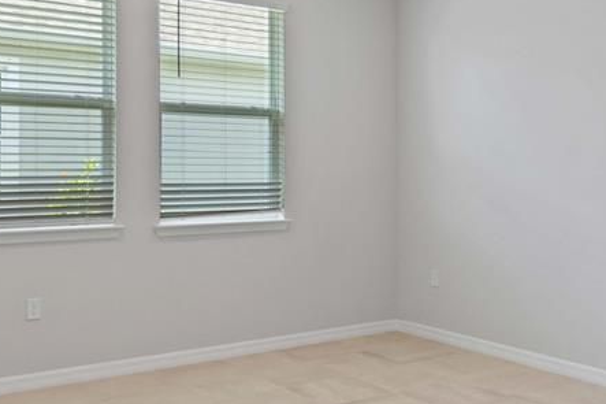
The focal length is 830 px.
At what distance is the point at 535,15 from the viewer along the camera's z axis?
462 cm

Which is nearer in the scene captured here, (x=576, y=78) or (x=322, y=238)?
(x=576, y=78)

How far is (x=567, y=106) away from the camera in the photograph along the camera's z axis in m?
4.44

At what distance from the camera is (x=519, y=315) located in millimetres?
4792

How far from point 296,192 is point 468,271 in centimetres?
121

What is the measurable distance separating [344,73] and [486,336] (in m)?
1.95

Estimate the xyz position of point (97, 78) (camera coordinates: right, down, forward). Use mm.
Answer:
(-1093, -667, 4605)

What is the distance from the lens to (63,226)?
4.52 metres

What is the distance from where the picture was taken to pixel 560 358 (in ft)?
14.8

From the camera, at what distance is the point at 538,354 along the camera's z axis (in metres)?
4.66

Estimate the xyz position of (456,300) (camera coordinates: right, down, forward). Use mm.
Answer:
(996, 636, 5287)

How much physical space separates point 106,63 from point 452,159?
2.18 metres

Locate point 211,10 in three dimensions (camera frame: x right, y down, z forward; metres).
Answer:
(-0.53, -1.14, 4.98)

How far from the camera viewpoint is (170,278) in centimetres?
488

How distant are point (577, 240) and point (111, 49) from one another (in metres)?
2.75

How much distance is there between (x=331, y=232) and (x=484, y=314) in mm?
1142

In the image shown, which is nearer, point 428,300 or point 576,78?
point 576,78

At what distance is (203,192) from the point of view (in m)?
5.00

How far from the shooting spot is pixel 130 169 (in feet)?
15.5

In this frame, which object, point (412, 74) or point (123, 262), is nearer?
point (123, 262)

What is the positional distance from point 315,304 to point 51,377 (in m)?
1.69
